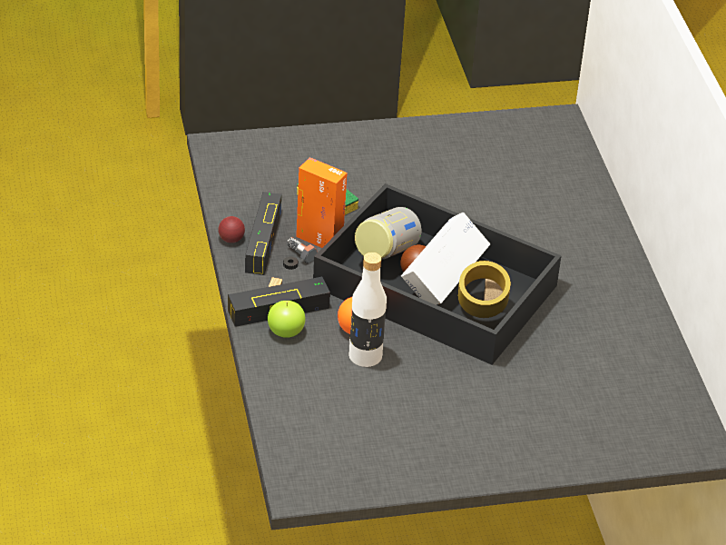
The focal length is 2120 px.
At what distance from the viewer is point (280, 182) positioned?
13.707ft

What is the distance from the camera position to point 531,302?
3.878 m

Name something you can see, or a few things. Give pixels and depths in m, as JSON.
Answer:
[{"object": "box", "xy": [320, 202], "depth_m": 3.963}]

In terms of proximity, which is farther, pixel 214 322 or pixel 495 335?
pixel 214 322

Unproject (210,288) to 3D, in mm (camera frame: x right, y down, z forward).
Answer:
(-367, 38, 5074)

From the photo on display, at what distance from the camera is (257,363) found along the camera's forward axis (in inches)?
148.93

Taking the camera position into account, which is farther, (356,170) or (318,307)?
(356,170)

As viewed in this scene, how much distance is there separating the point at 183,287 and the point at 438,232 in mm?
1257

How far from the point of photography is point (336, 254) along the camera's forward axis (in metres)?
3.966

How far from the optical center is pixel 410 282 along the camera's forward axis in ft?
12.729

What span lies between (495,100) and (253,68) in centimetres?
70.4

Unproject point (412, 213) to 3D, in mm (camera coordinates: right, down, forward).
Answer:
(93, -111, 3998)

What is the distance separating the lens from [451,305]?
3.923m

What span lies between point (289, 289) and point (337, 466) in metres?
0.416

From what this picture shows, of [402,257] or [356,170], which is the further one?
[356,170]

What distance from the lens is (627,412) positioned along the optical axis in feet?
12.259

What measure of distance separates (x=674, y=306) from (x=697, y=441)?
33.1 centimetres

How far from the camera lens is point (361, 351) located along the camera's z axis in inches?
148.40
